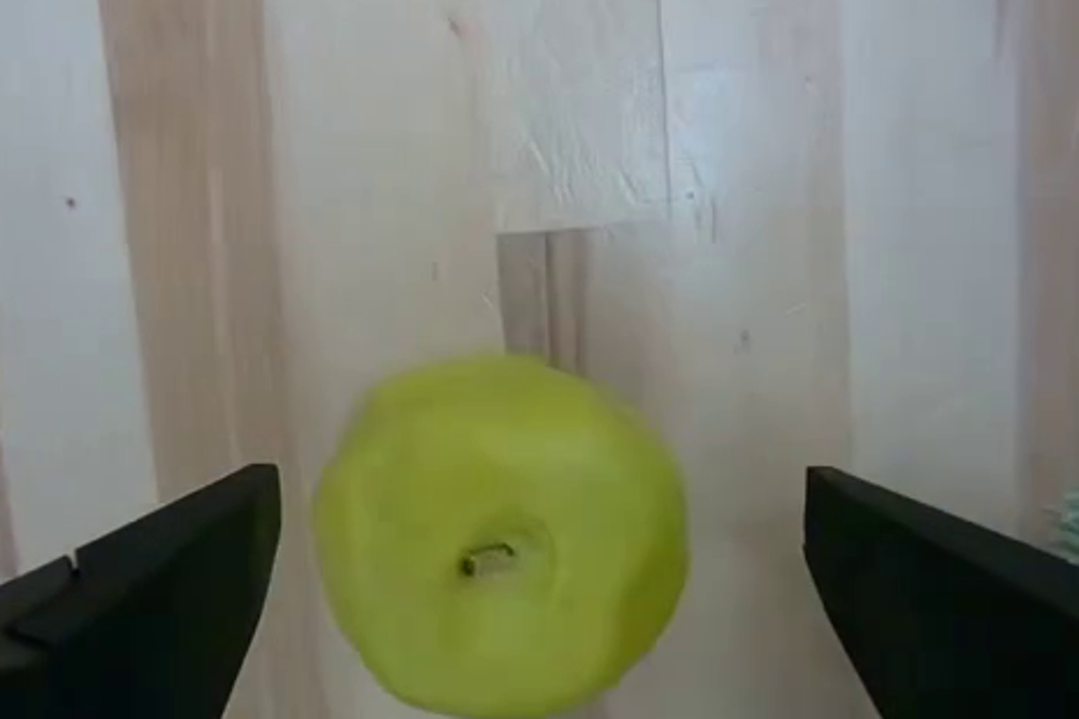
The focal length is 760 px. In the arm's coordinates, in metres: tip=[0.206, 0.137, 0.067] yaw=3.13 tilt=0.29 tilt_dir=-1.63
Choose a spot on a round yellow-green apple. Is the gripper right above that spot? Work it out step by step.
Round yellow-green apple: at (500, 536)
Where the gripper would land: (536, 474)
Gap right in the image ≈ -0.006 m
Gap up in the image ≈ -0.011 m
Image right, in the arm's axes = (cos(yaw), sin(yaw)) = (cos(3.13), sin(3.13)) = (-1.000, 0.012)
Image up, in the arm's axes = (-sin(yaw), cos(yaw)) = (-0.012, -1.000)
Move = gap right × image right + gap up × image up = -0.006 × (-1.000, 0.012) + (-0.011) × (-0.012, -1.000) = (0.006, 0.011) m
Goal = tip + move = (0.206, 0.137) + (0.006, 0.011) = (0.212, 0.148) m
Distance to move = √(0.006² + 0.011²) = 0.013 m
Lined up (within 0.02 m)? 0.013 < 0.02, so yes
